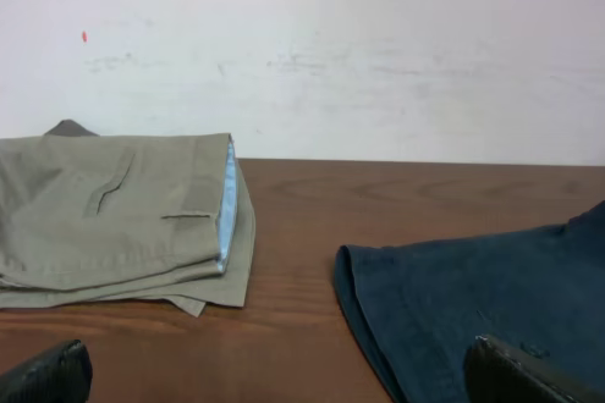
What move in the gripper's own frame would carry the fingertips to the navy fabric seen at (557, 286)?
right: 258 mm; down: 144 mm; forward: 229 mm
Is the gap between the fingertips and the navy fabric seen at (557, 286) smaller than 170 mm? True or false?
false
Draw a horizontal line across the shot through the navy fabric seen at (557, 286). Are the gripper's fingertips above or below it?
below
